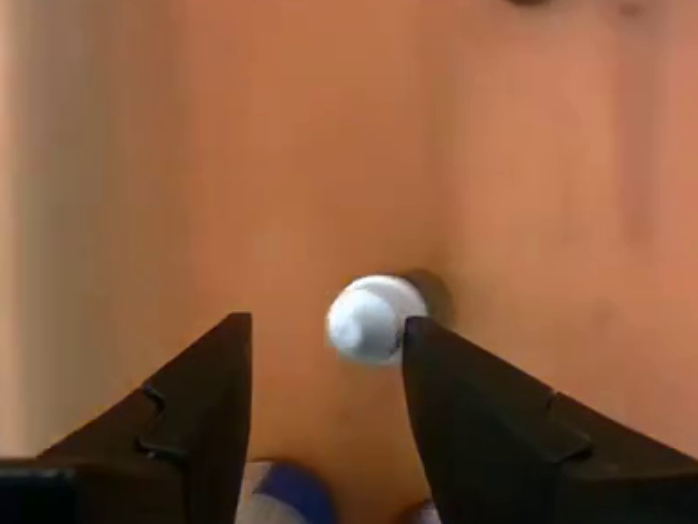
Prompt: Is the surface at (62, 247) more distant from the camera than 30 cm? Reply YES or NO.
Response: NO.

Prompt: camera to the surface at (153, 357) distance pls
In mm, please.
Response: 162 mm.

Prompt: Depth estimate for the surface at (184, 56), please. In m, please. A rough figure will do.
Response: 0.15 m.

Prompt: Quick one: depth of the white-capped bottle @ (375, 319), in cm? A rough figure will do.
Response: 12 cm.

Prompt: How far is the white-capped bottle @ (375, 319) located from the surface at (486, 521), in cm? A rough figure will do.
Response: 5 cm.

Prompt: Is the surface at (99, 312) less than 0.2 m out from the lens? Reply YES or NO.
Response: YES.

